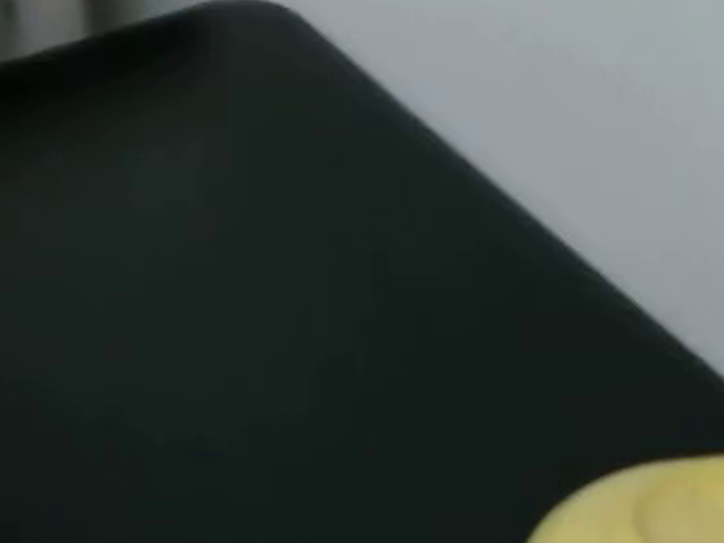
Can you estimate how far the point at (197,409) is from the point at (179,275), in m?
Close to 0.070 metres.
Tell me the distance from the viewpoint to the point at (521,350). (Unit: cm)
Close to 53.4 centimetres.
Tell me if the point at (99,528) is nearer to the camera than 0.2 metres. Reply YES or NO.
NO
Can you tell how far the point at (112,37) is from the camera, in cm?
That's 68.2 centimetres.
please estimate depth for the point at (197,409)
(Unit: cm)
Looks like 50.6 centimetres.
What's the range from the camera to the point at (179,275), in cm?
Around 56.0 centimetres.
